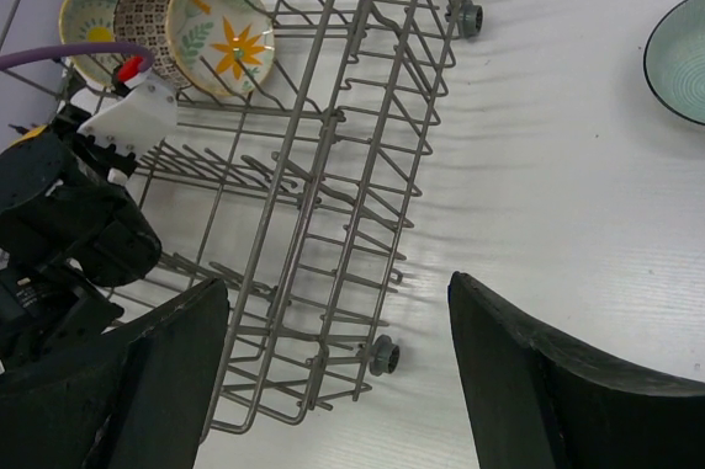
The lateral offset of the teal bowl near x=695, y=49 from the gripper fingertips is two hundred seventy-two millimetres to the right.
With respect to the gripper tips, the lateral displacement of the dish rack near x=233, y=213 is one hundred twenty-three millimetres to the left.
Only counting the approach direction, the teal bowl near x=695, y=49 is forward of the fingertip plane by two hundred sixty-two millimetres.
